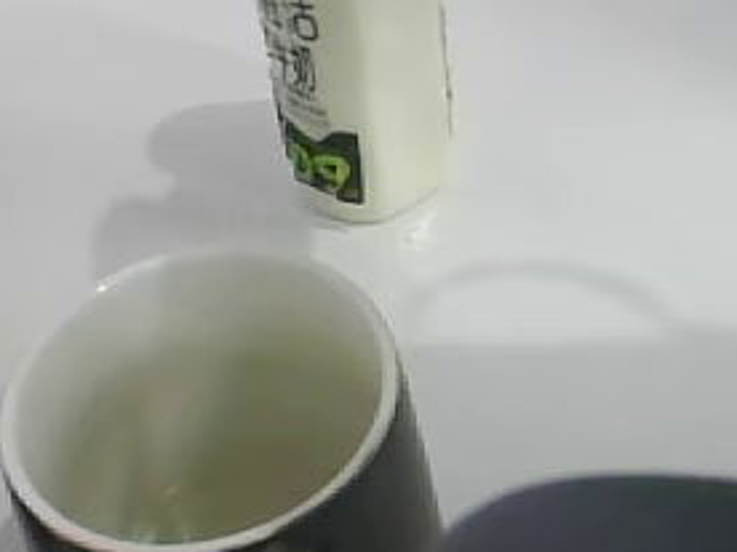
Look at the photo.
Prompt: Which one is closer to the lens, the surface at column 9, row 148 or the surface at column 105, row 492, in this image? Return JSON.
Response: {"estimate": "surface at column 105, row 492"}

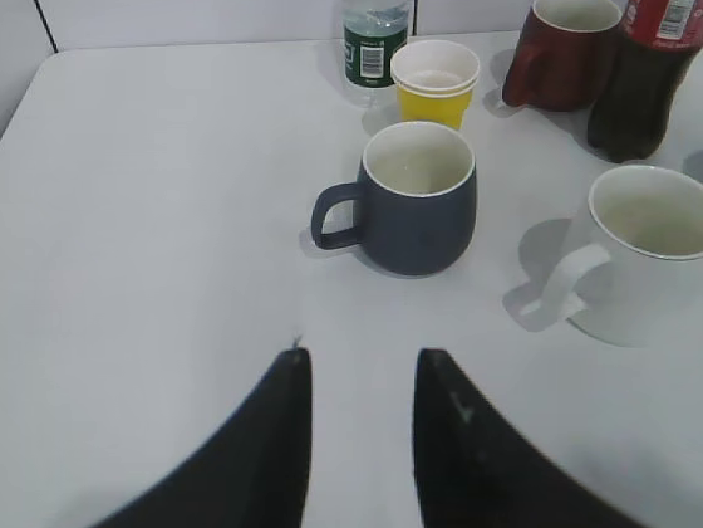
Prompt: Which one is closer to the lens, the surface at column 687, row 110 or the surface at column 520, row 361, in this image? Return JSON.
Response: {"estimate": "surface at column 520, row 361"}

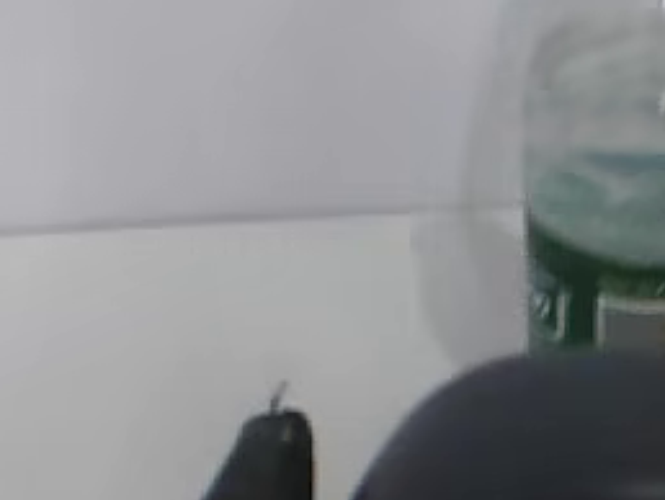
Prompt: Which one is closer to the lens, the surface at column 596, row 34 or the surface at column 310, row 96, in this image? Return JSON.
Response: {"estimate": "surface at column 596, row 34"}

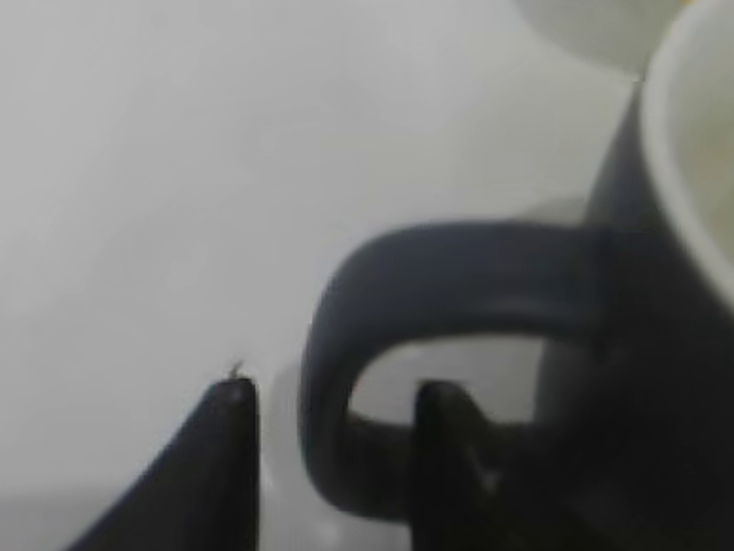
Prompt: Which one is closer to the lens, the surface at column 352, row 239 or the surface at column 509, row 17, in this image? Return JSON.
Response: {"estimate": "surface at column 352, row 239"}

